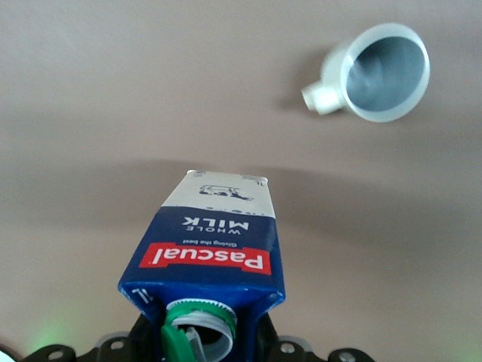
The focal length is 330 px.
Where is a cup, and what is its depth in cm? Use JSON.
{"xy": [375, 74], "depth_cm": 40.0}
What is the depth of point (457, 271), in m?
0.496
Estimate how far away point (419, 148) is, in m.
0.432
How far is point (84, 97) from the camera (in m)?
0.415
